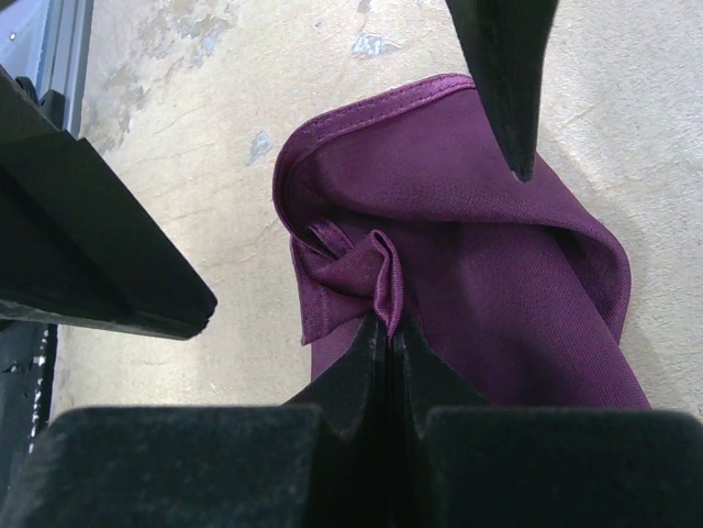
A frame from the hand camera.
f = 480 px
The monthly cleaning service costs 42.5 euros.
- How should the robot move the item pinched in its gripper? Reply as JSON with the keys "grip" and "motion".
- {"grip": "keep the pinched fold held firmly", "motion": "lift slowly and avoid snagging or dragging it"}
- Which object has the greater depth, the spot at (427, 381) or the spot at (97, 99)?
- The spot at (97, 99), by depth.
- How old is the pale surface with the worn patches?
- I can't tell its age from the photo.
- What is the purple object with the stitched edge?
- It is a piece of cloth, possibly a napkin.
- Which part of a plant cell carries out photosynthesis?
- The chloroplast
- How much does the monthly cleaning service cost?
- 42.5 euros
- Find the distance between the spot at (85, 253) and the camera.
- Somewhere near 0.108 m.
